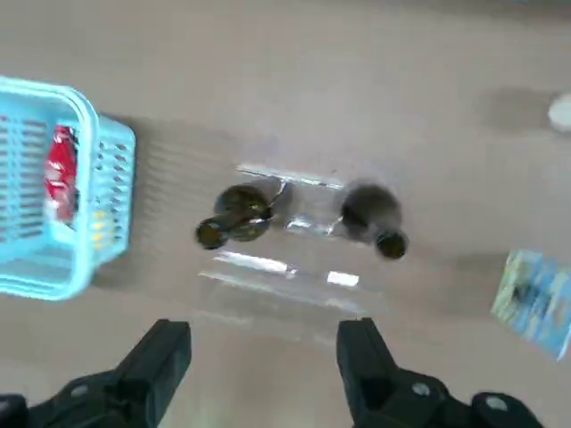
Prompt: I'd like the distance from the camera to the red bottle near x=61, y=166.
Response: Close to 25 inches.

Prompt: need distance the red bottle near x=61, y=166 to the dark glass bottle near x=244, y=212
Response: It's about 18 inches.

